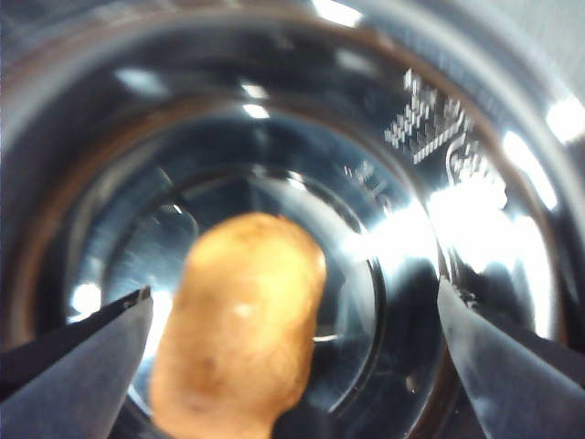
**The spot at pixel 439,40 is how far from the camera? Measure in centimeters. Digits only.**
14.2

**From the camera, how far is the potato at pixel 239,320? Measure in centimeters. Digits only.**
13.9

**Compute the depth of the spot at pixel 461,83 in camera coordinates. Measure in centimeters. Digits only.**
15.0

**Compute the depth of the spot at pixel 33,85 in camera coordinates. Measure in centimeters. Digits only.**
13.9

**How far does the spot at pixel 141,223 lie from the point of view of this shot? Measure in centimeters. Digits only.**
21.9

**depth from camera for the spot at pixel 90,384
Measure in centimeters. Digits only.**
9.5

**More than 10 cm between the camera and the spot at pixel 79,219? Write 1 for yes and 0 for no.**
1

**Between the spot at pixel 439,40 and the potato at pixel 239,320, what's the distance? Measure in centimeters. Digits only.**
11.7

